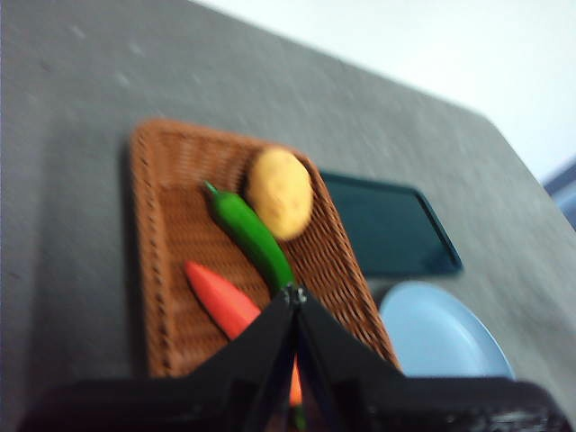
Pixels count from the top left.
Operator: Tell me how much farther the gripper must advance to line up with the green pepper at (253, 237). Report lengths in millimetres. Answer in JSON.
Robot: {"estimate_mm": 236}
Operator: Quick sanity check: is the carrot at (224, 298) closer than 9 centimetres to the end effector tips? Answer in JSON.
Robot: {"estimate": false}
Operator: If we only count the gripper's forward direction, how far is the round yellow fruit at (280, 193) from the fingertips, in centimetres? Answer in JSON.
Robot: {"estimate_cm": 26.0}
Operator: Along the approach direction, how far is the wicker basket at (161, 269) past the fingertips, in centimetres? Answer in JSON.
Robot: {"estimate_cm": 14.1}
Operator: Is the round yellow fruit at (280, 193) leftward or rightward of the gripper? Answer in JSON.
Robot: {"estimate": "left"}
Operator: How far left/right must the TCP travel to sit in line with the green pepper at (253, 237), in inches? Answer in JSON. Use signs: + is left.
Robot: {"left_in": 1.5}
